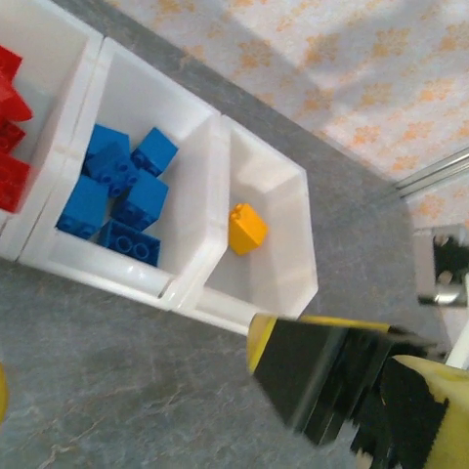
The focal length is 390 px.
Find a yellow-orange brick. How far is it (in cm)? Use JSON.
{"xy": [246, 227], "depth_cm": 38.7}
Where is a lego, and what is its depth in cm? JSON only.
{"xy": [81, 217], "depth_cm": 27.7}
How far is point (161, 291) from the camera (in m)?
0.293
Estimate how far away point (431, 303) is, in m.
0.190
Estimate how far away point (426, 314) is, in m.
0.652
